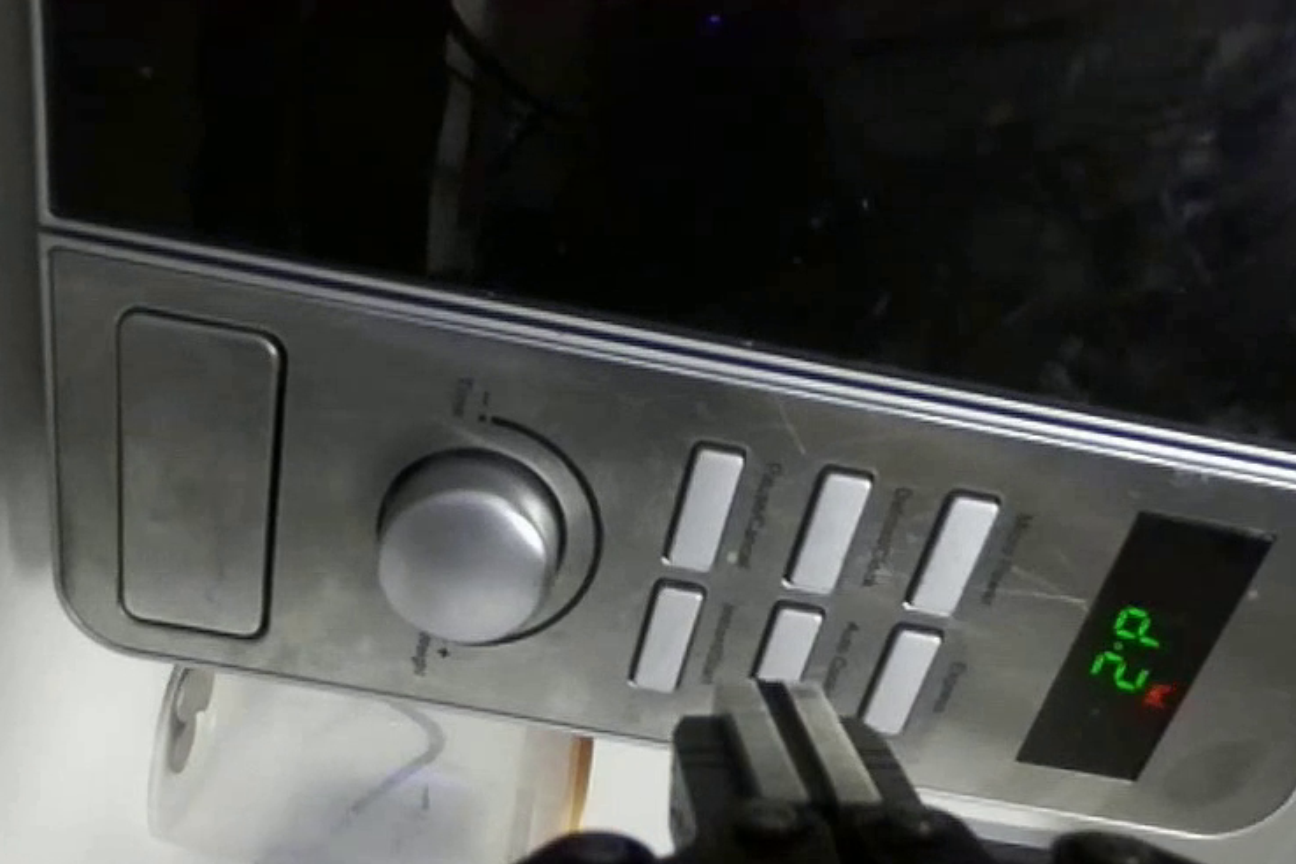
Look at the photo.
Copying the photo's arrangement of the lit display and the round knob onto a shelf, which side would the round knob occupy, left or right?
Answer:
left
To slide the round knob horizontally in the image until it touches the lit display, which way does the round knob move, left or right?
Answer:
right
